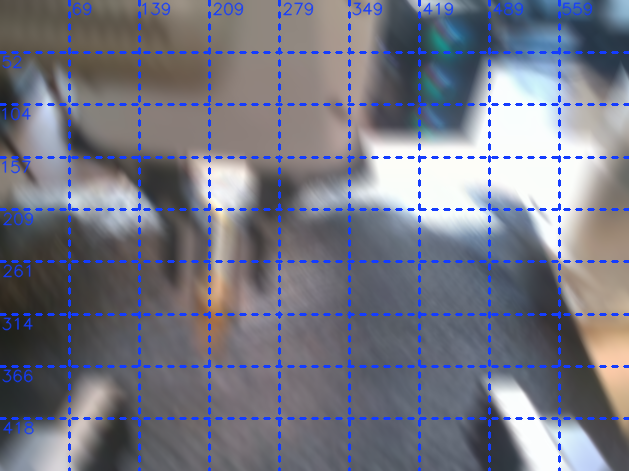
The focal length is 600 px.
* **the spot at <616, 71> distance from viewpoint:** 2.18 metres
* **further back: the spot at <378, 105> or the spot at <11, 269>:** The spot at <378, 105>
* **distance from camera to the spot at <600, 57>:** 2.23 metres
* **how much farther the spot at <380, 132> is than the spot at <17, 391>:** 1.43 metres
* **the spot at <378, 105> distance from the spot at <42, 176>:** 0.99 metres
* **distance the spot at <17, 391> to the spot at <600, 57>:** 2.34 metres
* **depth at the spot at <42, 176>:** 1.69 metres
